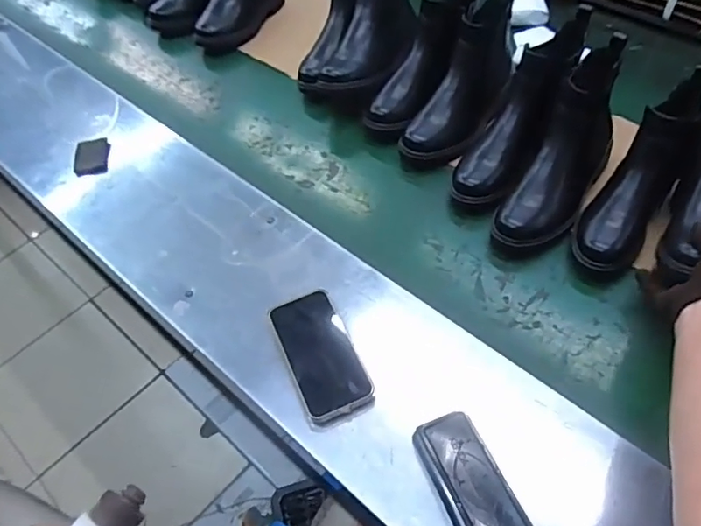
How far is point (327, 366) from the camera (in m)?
0.609
